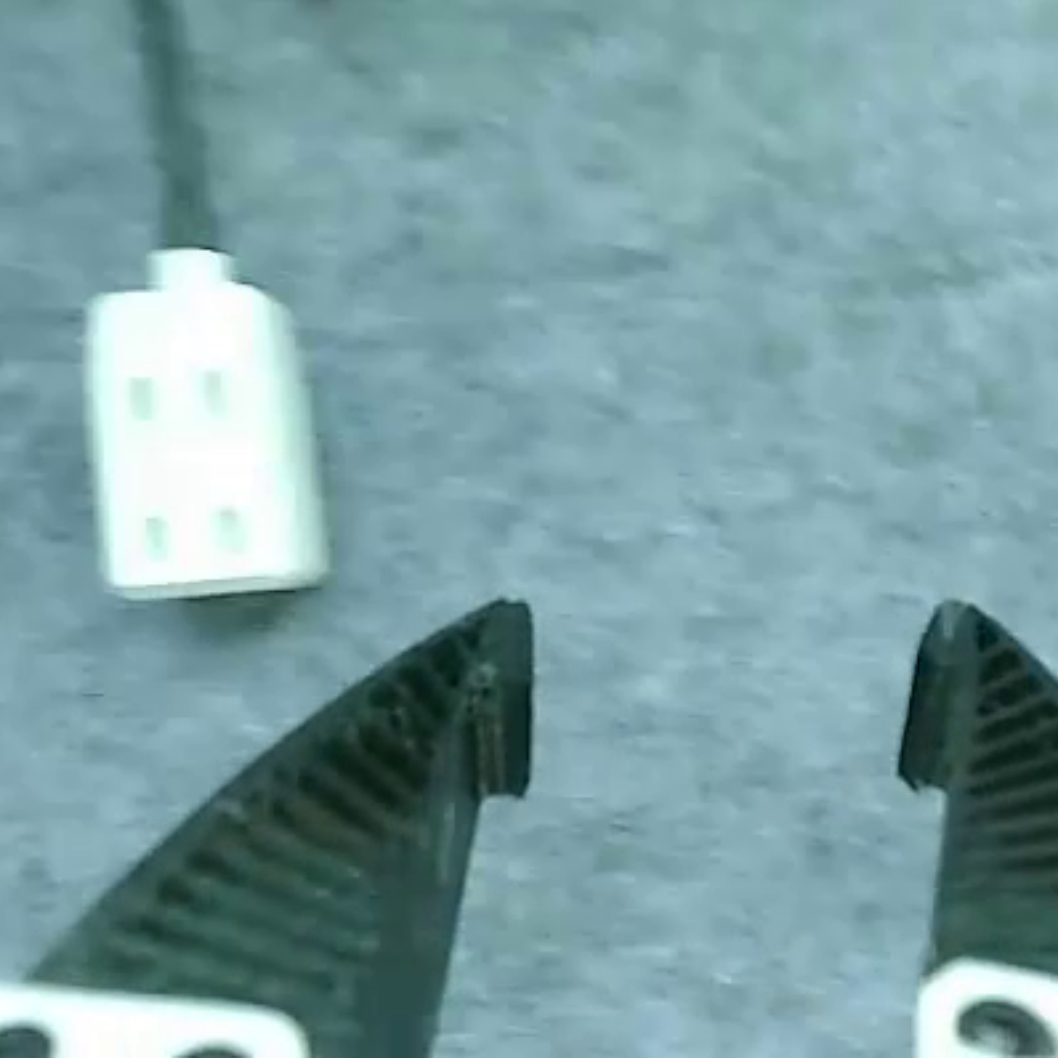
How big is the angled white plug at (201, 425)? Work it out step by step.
Actual size ≈ 5.9 cm
Endpoints: (183, 251), (219, 592)
Size in pixels = √((219 − 183)² + (592 − 251)²) = 343 px
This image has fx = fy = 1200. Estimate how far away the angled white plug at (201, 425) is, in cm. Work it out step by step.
Depth = focal length × actual size ÷ size in pixels = 1200 × 5.9 ÷ 343 = 20.6 cm
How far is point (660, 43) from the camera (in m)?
0.206
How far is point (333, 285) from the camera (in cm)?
20.8
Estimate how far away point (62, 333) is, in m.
0.210
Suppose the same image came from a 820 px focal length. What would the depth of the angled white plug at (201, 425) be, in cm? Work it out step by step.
Depth = focal length × actual size ÷ size in pixels = 820 × 5.9 ÷ 343 = 14.1 cm
